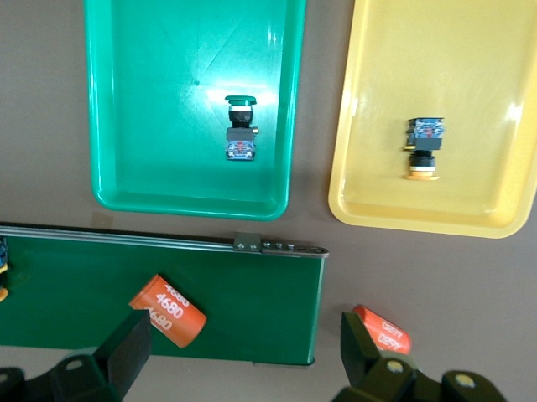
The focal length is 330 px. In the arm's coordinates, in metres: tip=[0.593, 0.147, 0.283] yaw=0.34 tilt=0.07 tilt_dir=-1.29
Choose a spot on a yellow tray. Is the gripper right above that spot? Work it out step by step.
Yellow tray: pixel (456, 60)
Where the gripper would land: (261, 210)
Offset right in the image ~ 0.246 m
Offset up in the image ~ 0.189 m
Image right, in the arm's axes = (cos(yaw), sin(yaw)) = (cos(0.34), sin(0.34)) = (0.943, 0.333)
Image up, in the arm's axes = (-sin(yaw), cos(yaw)) = (-0.333, 0.943)
Move = offset right * image right + offset up * image up = 0.246 * (0.943, 0.333) + 0.189 * (-0.333, 0.943) = (0.169, 0.260) m
Goal = tip + move = (0.593, 0.147) + (0.169, 0.260) = (0.762, 0.407) m
Distance to move = sqrt(0.169**2 + 0.260**2) = 0.310 m
Lined up (within 0.02 m)? 0.310 >= 0.02, so no
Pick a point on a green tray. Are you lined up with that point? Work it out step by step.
Green tray: pixel (166, 59)
Where the gripper would land: (261, 210)
Offset right in the image ~ -0.116 m
Offset up in the image ~ 0.193 m
Image right, in the arm's axes = (cos(yaw), sin(yaw)) = (cos(0.34), sin(0.34)) = (0.943, 0.333)
Image up, in the arm's axes = (-sin(yaw), cos(yaw)) = (-0.333, 0.943)
Move = offset right * image right + offset up * image up = -0.116 * (0.943, 0.333) + 0.193 * (-0.333, 0.943) = (-0.174, 0.143) m
Goal = tip + move = (0.593, 0.147) + (-0.174, 0.143) = (0.419, 0.290) m
Distance to move = sqrt((-0.174)**2 + 0.143**2) = 0.225 m
Lined up (within 0.02 m)? 0.225 >= 0.02, so no
